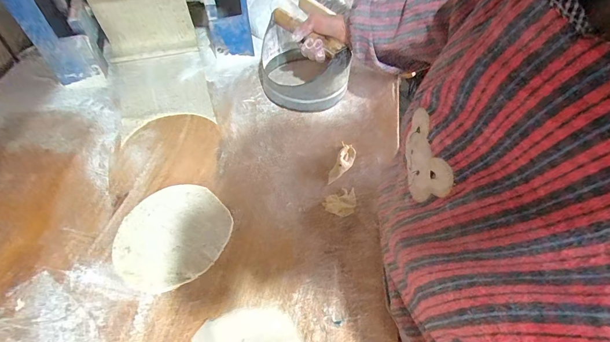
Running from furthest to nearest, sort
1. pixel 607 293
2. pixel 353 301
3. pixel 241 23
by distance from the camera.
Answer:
pixel 241 23 → pixel 353 301 → pixel 607 293

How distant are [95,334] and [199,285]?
127mm

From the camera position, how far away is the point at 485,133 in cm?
20.0

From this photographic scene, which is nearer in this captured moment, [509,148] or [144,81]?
[509,148]

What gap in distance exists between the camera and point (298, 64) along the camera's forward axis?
0.748 m

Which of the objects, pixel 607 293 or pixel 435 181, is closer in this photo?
pixel 607 293

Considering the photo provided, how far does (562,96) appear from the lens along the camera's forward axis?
144 millimetres

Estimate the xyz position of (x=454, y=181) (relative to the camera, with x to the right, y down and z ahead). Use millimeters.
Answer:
(105, 7, 229)

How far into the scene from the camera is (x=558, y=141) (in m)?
0.152

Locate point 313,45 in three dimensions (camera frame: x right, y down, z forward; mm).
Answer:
(15, -218, 571)

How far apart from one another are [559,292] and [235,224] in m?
0.405

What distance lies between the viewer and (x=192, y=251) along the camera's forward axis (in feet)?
1.508

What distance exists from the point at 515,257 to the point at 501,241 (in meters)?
0.014

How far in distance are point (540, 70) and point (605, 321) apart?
10.7cm

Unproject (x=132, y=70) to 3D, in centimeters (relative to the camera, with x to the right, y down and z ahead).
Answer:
(-37.8, -22.2, 72.0)

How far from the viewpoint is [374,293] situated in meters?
0.427

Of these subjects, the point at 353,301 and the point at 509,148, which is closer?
the point at 509,148

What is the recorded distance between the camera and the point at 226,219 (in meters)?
0.493

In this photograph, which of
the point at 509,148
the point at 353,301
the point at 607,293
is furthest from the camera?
the point at 353,301

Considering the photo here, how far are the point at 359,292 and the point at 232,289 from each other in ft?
0.545

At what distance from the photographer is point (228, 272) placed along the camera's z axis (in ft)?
1.453

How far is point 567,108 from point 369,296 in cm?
34.1

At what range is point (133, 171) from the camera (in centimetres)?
54.9
